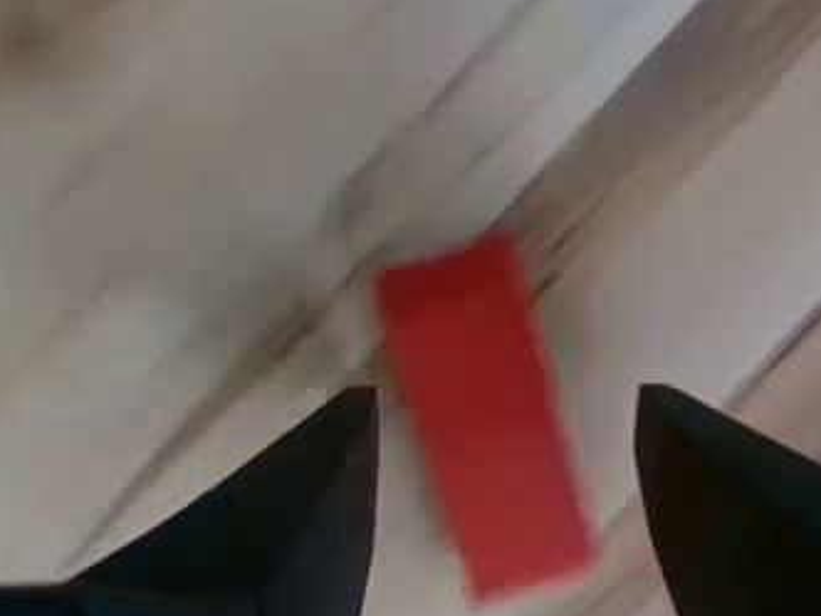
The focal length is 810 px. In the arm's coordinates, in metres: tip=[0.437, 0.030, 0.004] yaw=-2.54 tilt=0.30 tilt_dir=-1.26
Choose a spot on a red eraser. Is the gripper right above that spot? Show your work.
Red eraser: pixel (461, 340)
Going straight down, the gripper lands at: (511, 409)
Offset right in the picture ≈ -0.008 m
Offset up in the picture ≈ 0.010 m
Picture right, in the arm's axes = (cos(yaw), sin(yaw)) = (cos(-2.54), sin(-2.54)) = (-0.824, -0.566)
Picture up, in the arm's axes = (-sin(yaw), cos(yaw)) = (0.566, -0.824)
Move = offset right * picture right + offset up * picture up = -0.008 * (-0.824, -0.566) + 0.010 * (0.566, -0.824) = (0.012, -0.004) m
New position = tip + move = (0.437, 0.030) + (0.012, -0.004) = (0.449, 0.026) m
Distance to move = sqrt(0.012^2 + (-0.004)^2) = 0.013 m
Lined up (within 0.02 m)? 0.013 < 0.02, so yes
